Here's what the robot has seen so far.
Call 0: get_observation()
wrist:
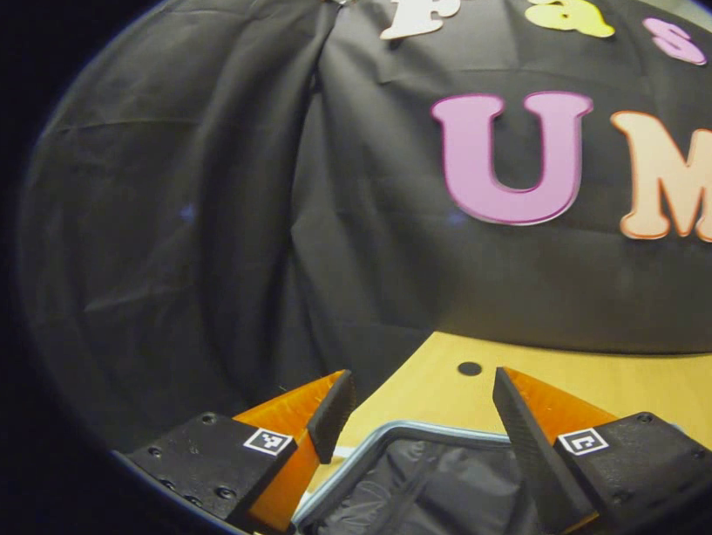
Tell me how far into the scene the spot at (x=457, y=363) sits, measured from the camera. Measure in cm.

53.0

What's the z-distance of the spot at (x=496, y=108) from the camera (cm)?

40.5

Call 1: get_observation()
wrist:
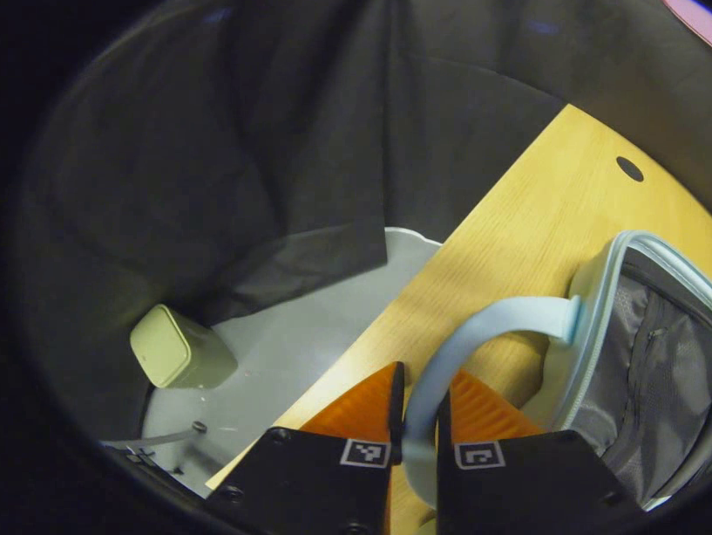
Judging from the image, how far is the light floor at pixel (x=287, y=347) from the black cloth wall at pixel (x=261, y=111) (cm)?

58.8

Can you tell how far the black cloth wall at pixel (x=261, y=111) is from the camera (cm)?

35.7

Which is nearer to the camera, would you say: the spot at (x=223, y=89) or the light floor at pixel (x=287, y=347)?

spot at (x=223, y=89)

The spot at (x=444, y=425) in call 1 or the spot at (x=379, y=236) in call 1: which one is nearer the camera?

spot at (x=444, y=425) in call 1

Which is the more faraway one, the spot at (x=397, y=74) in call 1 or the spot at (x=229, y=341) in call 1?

spot at (x=229, y=341) in call 1

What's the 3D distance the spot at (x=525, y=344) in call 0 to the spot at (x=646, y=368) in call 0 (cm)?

31.8

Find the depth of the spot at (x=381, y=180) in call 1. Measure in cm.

64.7

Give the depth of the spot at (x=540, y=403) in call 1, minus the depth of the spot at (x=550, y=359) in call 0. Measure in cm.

-35.8

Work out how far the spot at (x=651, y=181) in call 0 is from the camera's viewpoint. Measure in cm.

26.4

